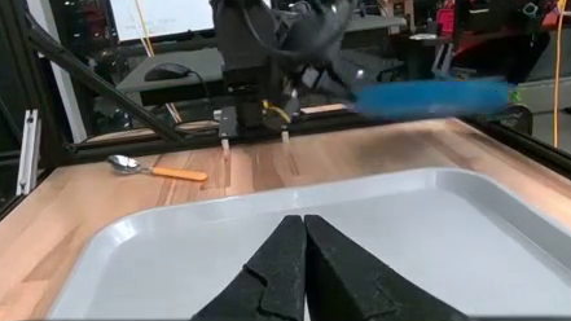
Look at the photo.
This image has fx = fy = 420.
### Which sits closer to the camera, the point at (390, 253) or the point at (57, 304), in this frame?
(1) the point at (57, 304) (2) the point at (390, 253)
(1) the point at (57, 304)

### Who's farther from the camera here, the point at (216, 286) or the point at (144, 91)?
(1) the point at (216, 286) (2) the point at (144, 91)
(2) the point at (144, 91)

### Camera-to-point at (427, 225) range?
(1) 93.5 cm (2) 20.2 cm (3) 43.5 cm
(3) 43.5 cm

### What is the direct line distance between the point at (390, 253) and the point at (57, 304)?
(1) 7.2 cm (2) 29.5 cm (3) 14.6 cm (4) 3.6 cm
(2) 29.5 cm

